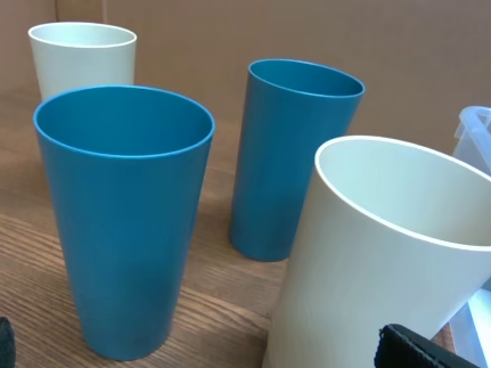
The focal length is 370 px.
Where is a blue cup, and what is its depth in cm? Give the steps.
Position in the image: (125, 135)
Opposite edges: (116, 86), (169, 327)
Apparent size = sqrt((169 - 116)**2 + (327 - 86)**2) = 247 px
Real size ~ 16.4 cm
Depth = focal length * real size / apparent size = 370 * 16.4 / 247 = 24.6 cm
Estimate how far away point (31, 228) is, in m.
0.356
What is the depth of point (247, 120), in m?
0.302
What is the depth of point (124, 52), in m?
0.319
